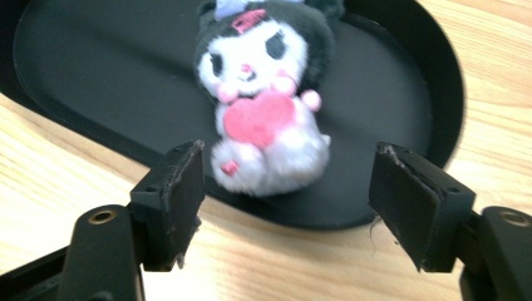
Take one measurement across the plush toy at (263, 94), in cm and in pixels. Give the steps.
True size ≈ 5.6 cm
Endpoints: (206, 89), (321, 100)
Size in the image = √((321 - 206)² + (100 - 89)²) = 116 px
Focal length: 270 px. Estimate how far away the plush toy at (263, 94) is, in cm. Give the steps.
Distance = focal length · true size / size in the image = 270 · 5.6 / 116 = 13.0 cm
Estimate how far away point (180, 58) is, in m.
0.184
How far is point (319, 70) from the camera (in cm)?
14.4
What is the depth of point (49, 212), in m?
0.162
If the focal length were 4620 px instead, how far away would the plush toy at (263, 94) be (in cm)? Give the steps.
Distance = focal length · true size / size in the image = 4620 · 5.6 / 116 = 223.0 cm
